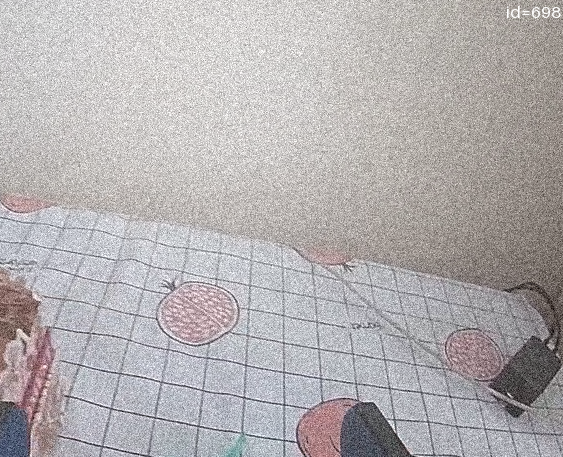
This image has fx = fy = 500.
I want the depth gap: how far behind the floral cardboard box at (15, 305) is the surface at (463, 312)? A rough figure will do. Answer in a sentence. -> The surface at (463, 312) sits 258 millimetres further back.
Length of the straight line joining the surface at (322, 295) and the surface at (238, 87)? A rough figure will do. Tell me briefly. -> 206 millimetres or so.
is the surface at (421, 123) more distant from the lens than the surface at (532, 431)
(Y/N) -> Y
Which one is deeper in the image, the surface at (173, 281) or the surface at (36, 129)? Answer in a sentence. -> The surface at (36, 129) is deeper.
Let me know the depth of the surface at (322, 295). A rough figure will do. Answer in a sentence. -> The surface at (322, 295) sits about 436 millimetres away.
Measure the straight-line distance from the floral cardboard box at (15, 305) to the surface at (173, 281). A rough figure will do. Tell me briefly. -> Around 191 millimetres, point to point.
